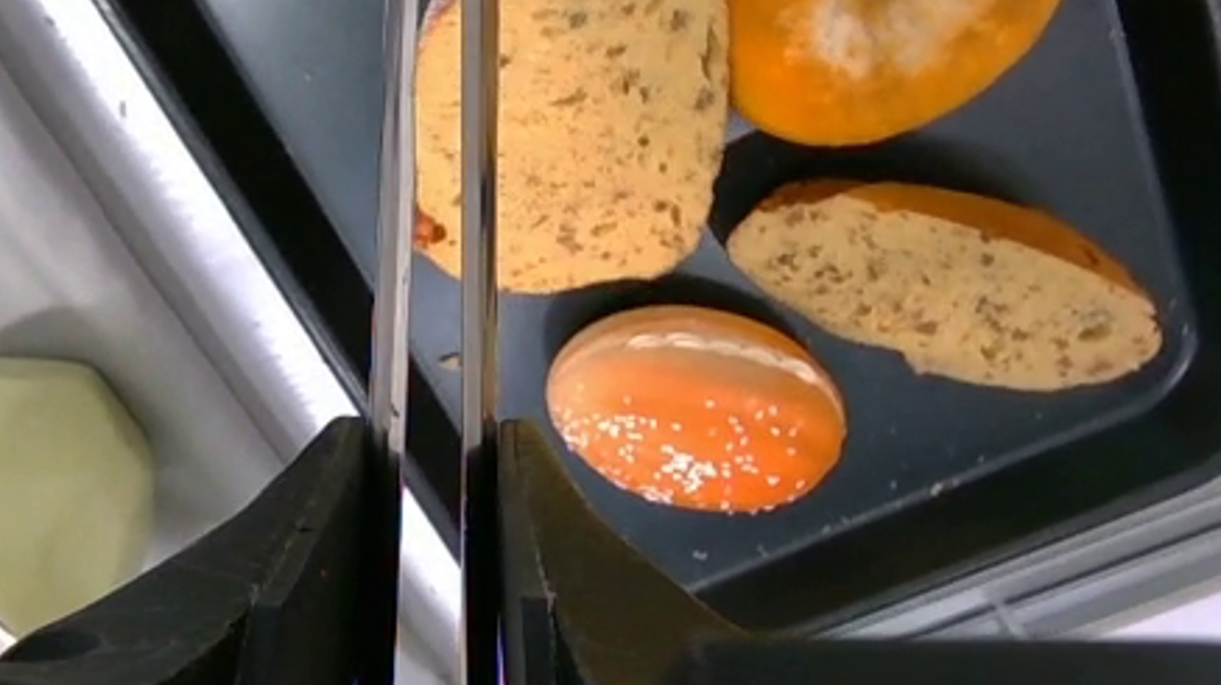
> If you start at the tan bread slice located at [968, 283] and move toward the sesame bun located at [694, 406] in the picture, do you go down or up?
down
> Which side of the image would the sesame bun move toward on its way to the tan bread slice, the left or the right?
right
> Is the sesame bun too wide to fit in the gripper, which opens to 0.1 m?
no
